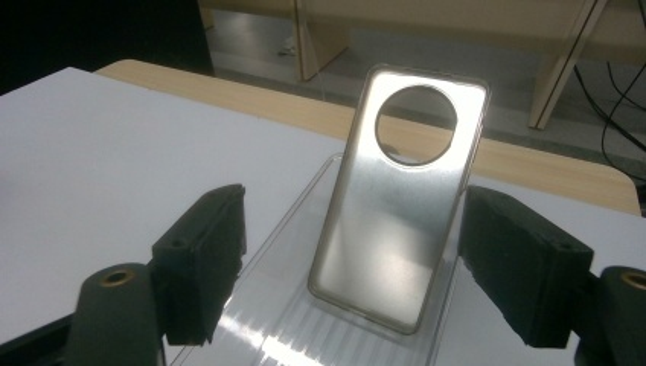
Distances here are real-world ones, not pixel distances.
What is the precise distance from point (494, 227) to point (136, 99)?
19.93 inches

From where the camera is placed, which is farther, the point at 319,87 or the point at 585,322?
the point at 319,87

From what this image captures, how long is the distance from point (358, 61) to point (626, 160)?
1394 mm

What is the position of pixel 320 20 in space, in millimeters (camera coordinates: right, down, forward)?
(-10, -800, 1626)

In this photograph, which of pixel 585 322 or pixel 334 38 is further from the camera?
pixel 334 38

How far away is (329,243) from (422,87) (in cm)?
12.3

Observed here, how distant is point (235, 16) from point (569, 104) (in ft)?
7.974

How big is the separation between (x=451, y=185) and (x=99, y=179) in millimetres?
342

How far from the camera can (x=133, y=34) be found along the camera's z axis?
1.353 meters

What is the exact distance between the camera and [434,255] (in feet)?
0.696

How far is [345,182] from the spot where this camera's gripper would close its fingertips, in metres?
0.120

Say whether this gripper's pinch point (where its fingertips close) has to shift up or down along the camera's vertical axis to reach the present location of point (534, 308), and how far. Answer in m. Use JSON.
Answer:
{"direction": "down", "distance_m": 0.020}

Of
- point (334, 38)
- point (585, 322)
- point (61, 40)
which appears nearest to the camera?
point (585, 322)

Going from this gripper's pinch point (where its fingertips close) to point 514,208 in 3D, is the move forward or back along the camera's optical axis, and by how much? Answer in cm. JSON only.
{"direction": "back", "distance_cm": 2.9}

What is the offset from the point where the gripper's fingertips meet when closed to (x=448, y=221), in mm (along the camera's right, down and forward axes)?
(71, 18, 98)

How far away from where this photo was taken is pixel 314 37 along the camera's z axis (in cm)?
176.1

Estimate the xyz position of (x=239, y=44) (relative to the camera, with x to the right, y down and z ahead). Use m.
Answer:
(-0.574, -0.957, 2.288)

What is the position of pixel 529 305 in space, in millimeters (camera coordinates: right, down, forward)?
(45, 27, 72)

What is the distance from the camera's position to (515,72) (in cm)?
188.3

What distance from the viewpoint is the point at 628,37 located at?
1.134m

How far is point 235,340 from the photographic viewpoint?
0.720ft

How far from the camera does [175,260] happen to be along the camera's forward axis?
2.58 inches

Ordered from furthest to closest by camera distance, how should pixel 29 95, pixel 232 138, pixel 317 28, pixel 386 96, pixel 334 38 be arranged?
pixel 334 38, pixel 317 28, pixel 29 95, pixel 232 138, pixel 386 96

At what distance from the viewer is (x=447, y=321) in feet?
0.716

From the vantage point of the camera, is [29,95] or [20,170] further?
[29,95]

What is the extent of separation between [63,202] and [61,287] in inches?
4.15

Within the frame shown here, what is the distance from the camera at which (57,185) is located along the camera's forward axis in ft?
1.115
